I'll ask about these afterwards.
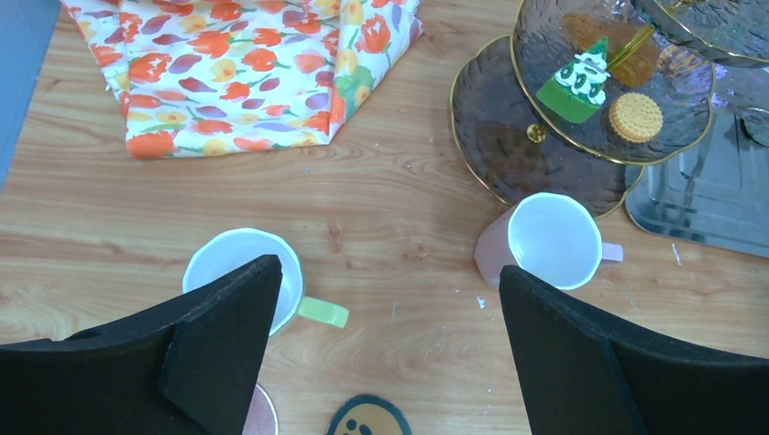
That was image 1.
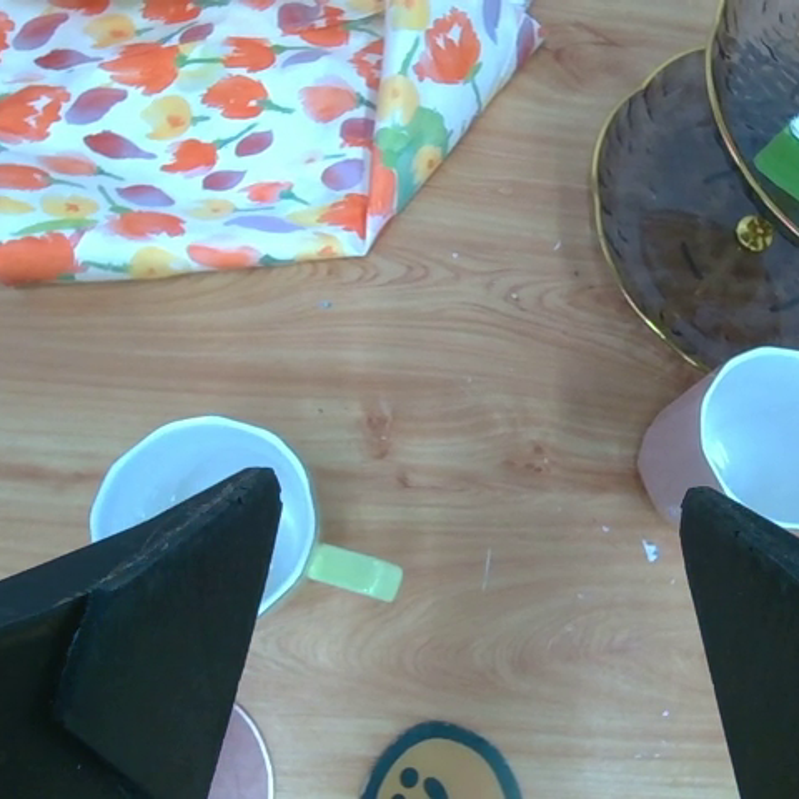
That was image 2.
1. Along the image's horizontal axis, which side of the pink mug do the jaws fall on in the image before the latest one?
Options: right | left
left
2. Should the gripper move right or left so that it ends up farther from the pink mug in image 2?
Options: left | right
left
